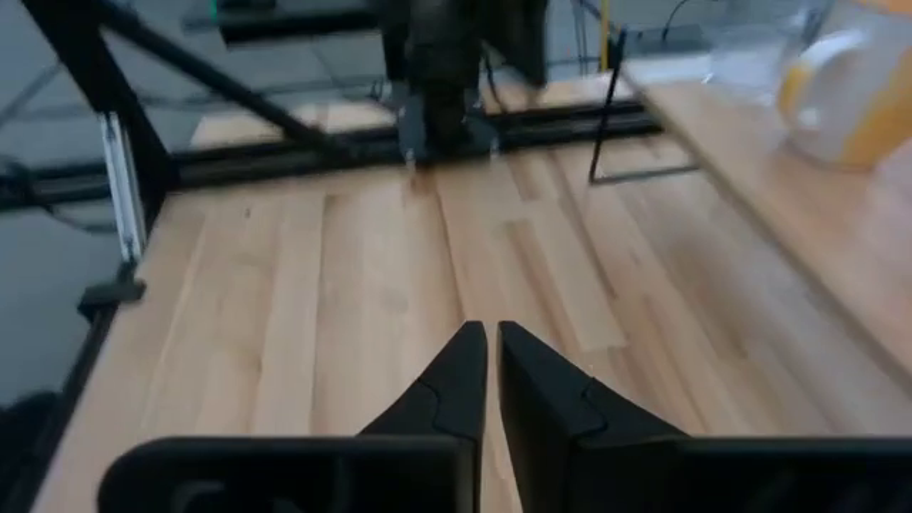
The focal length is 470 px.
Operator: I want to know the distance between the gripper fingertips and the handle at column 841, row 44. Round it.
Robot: approx. 12 inches
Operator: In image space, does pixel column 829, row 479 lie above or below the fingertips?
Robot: below
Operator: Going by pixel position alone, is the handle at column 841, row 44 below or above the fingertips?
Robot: above
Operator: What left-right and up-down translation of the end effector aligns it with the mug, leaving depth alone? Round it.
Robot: right 9 inches, then up 2 inches
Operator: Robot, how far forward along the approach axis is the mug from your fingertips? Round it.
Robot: approx. 9 inches
